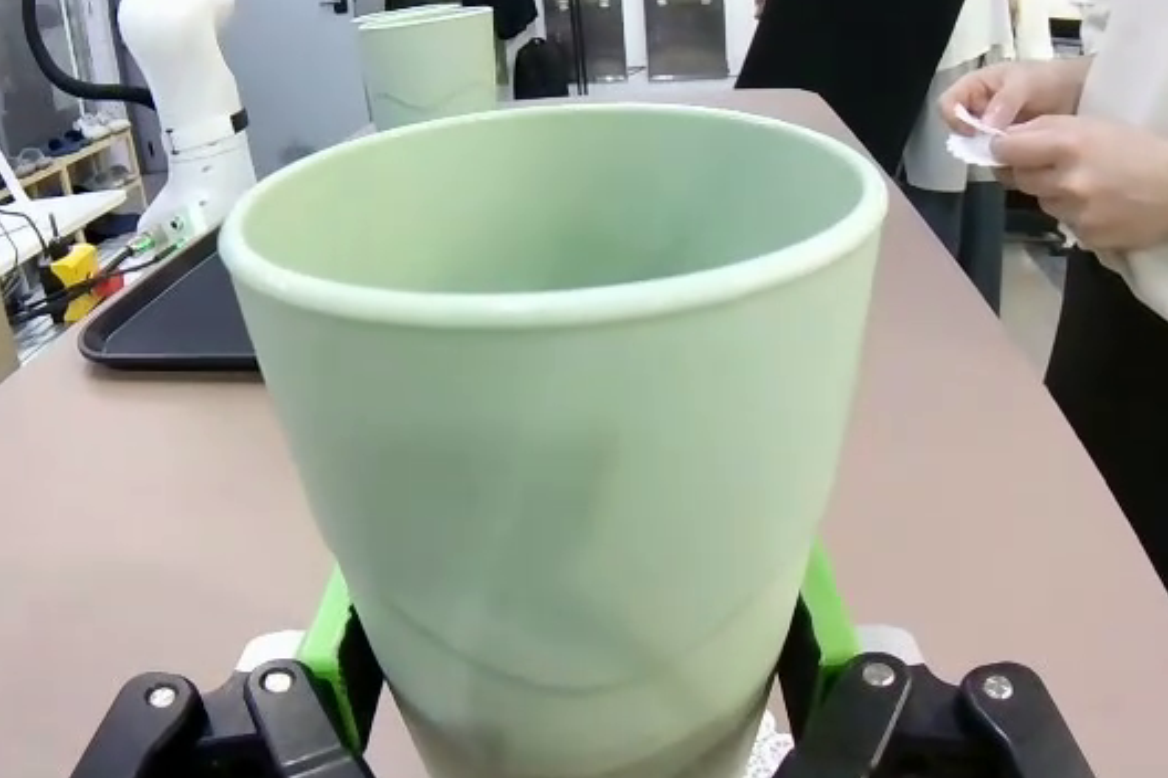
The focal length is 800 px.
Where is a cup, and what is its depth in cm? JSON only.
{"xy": [556, 332], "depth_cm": 6.2}
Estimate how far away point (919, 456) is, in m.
0.299
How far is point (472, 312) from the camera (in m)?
0.062
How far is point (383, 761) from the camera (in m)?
0.197
